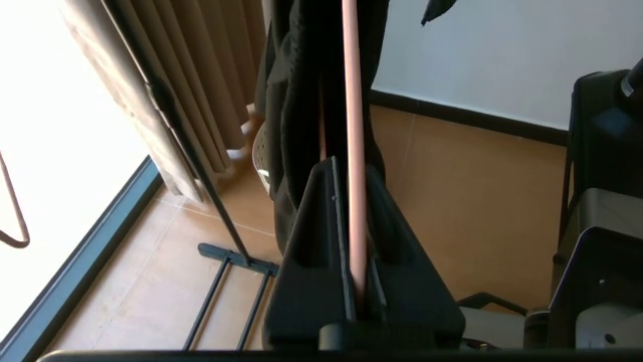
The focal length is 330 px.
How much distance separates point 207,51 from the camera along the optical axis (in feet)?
3.599

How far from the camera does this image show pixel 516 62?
121.8 centimetres

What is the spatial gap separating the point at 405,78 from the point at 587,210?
3.903 feet

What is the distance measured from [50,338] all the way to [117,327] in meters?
0.209

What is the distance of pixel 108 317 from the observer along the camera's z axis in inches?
43.83

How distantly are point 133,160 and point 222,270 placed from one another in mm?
643

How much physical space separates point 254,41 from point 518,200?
125.8cm

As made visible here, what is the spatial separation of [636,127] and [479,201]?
0.964 meters

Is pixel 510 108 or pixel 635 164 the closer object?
pixel 635 164

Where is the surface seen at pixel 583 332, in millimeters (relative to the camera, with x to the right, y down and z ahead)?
(248, 140, 300)

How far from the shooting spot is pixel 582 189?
1.193 feet

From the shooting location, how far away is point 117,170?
133.9 cm

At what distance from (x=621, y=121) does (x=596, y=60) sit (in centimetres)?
100.7

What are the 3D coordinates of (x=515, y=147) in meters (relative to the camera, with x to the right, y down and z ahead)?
(0.883, -0.155, 1.439)

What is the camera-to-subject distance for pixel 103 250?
121.4cm

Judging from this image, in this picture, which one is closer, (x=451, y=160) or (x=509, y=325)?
(x=509, y=325)

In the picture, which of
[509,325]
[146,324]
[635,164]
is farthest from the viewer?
[146,324]

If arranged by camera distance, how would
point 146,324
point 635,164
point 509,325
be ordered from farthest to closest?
1. point 146,324
2. point 509,325
3. point 635,164

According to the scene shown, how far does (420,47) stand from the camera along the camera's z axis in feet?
4.241

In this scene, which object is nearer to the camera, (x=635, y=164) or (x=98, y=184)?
(x=635, y=164)

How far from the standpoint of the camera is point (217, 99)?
1.229 metres

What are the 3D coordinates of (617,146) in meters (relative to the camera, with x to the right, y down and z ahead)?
(0.350, -0.042, 0.376)

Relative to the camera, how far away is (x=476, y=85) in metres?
1.343
